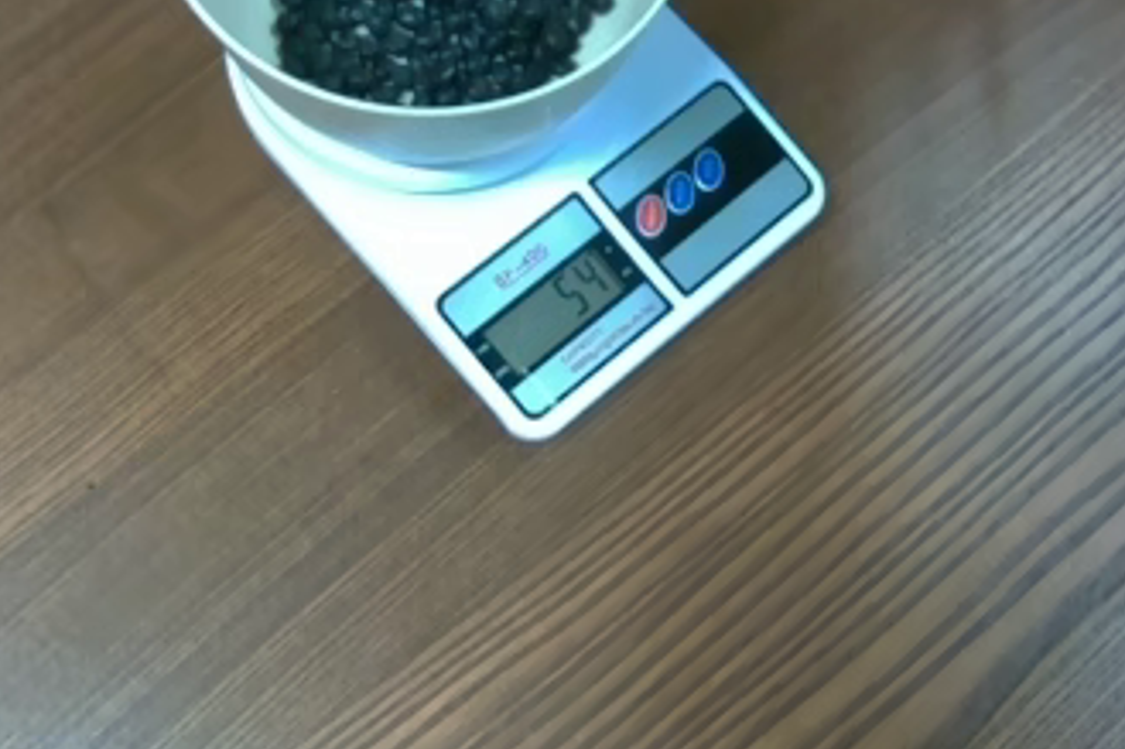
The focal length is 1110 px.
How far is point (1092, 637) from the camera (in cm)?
39.9
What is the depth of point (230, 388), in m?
0.402
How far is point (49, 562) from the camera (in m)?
0.386
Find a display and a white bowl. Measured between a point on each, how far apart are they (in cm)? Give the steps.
Display: pixel (579, 288), depth ≈ 39.5 cm
White bowl: pixel (422, 138), depth ≈ 34.0 cm
Offset across the image ≈ 6.3 cm
Depth offset = 39.5 − 34.0 = 5.5 cm
Distance = √(offset across the image² + depth offset²) = √(6.3² + 5.5²) = 8.4 cm
